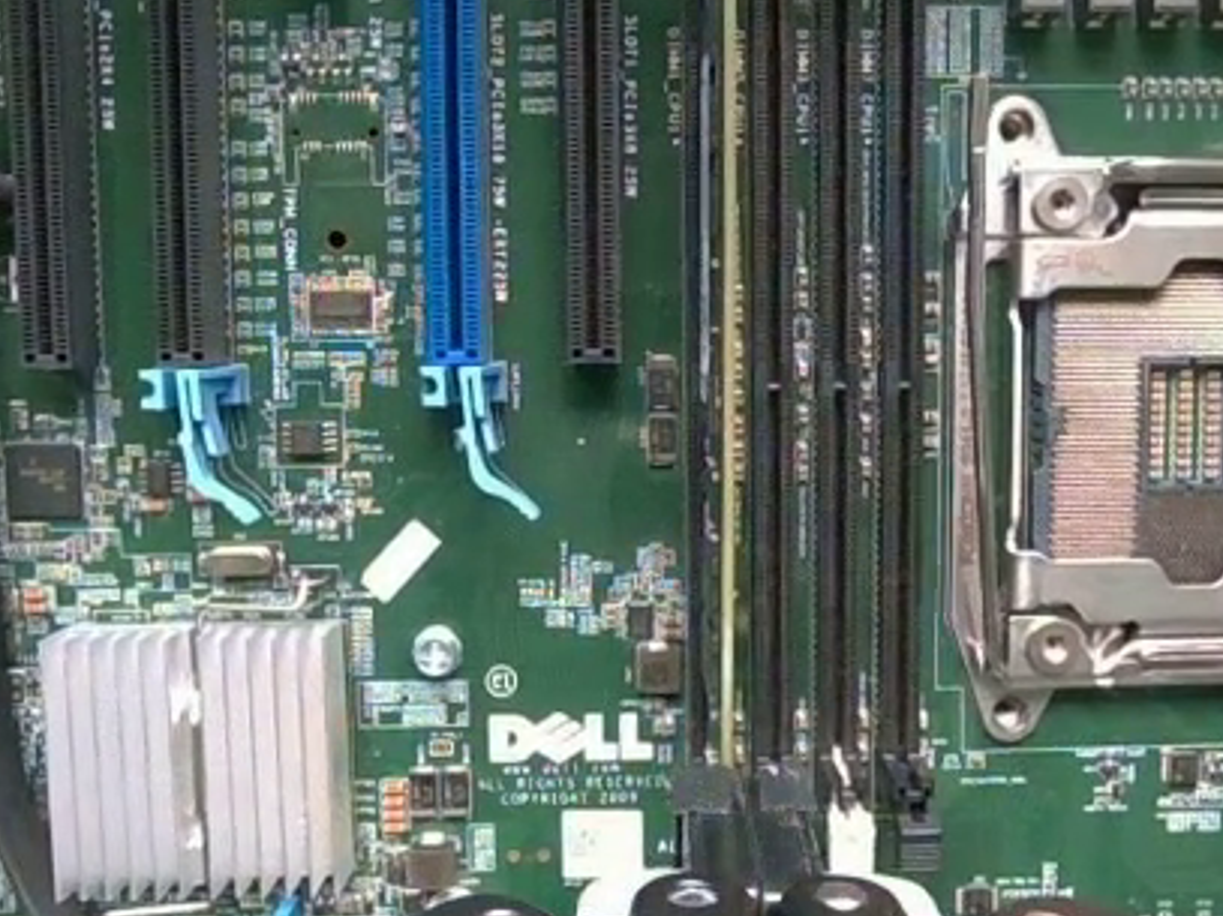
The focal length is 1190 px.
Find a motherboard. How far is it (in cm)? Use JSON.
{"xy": [677, 232], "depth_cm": 18.9}
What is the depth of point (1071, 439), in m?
0.190
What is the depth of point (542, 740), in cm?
19.3
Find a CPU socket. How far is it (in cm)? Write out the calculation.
Location: (1185, 337)
Edge pixels: (1179, 684), (1184, 159)
Size in the image = sqrt((1184 - 1179)^2 + (684 - 159)^2) = 525 px
Actual size ≈ 8.4 cm
Distance from the camera = focal length * actual size / size in the image = 1190 * 8.4 / 525 = 19.0 cm
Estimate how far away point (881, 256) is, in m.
0.189
